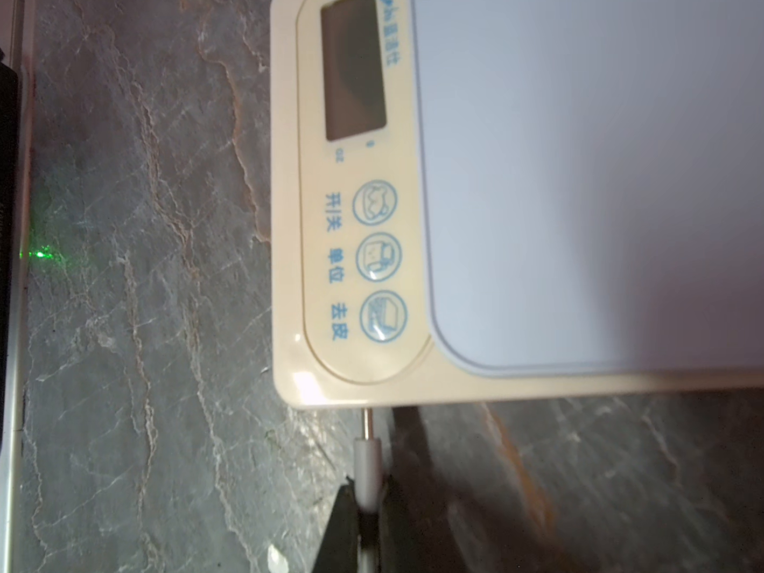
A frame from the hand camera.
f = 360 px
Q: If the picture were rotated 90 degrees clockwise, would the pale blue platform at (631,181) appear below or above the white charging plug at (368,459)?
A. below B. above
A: A
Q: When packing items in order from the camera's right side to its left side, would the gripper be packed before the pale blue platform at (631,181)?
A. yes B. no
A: B
